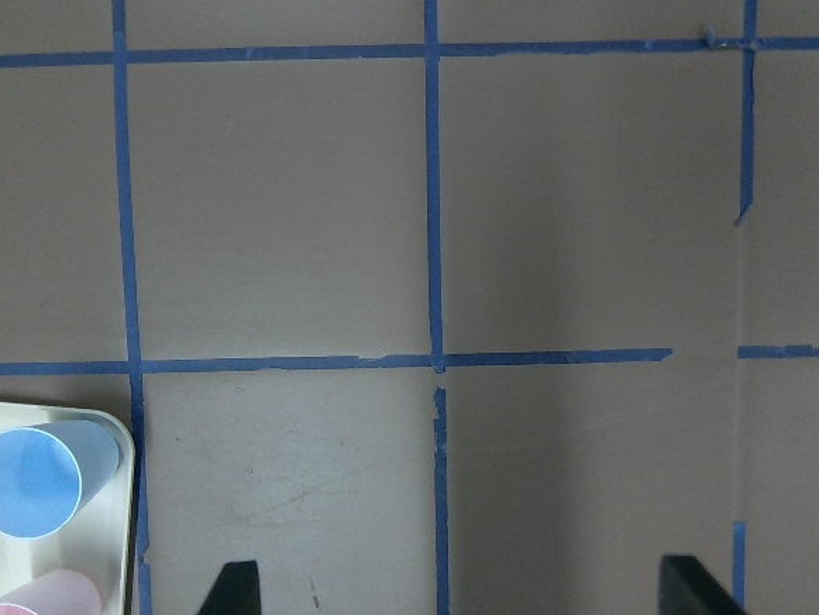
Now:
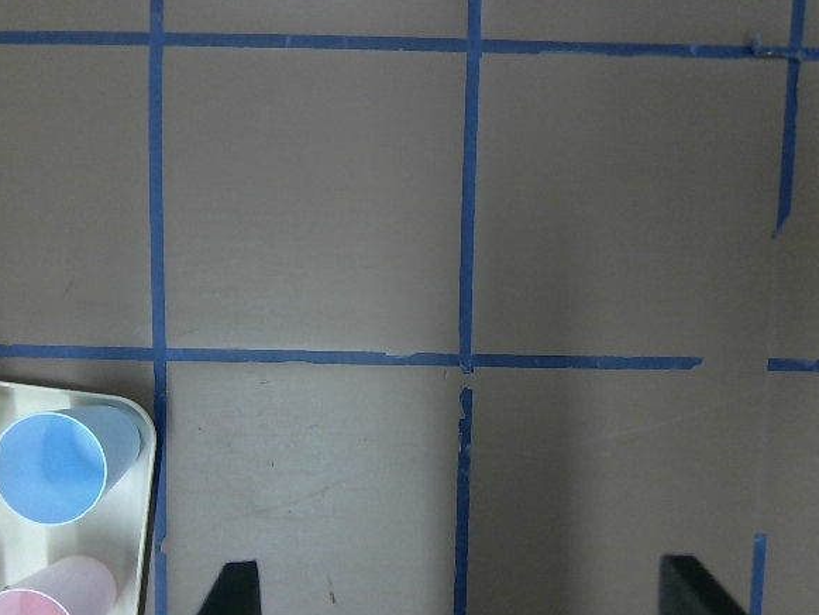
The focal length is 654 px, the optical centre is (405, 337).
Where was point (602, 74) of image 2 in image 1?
[559, 72]
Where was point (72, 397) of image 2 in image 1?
[49, 412]
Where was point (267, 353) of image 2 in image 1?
[241, 361]
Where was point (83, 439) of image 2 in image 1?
[60, 453]
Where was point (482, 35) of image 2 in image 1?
[439, 40]
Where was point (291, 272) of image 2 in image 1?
[261, 281]
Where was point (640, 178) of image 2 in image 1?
[602, 173]
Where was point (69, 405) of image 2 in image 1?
[46, 420]
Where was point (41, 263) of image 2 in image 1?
[15, 281]
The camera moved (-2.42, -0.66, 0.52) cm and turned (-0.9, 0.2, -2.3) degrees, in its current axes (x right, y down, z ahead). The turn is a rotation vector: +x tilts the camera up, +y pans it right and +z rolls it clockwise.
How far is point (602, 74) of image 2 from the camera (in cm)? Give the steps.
Match in image 1: (559, 72)
Lens distortion: small
Corrected for the turn = (559, 72) rotated by (0.9, -0.2, 2.3) degrees = (568, 67)
Shift in x = 568 - 602 = -34 px
Pixels from centre = 568 - 405 = 163 px
Depth = (focal length × move right - pixels from centre × move ahead) / shift = (654 × (-2.42) - 163 × 0.52) / (-34) = (-1582.68 - 84.76) / (-34) = -1667.44 / (-34) = 49.0 cm
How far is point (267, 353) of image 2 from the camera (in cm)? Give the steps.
Match in image 1: (241, 361)
Lens distortion: small
Corrected for the turn = (241, 361) rotated by (0.9, -0.2, 2.3) degrees = (238, 344)
Shift in x = 238 - 267 = -29 px
Pixels from centre = 238 - 405 = -167 px
Depth = (focal length × move right - pixels from centre × move ahead) / shift = (654 × (-2.42) - (-167) × 0.52) / (-29) = (-1582.68 - (-86.84)) / (-29) = -1495.84 / (-29) = 51.6 cm
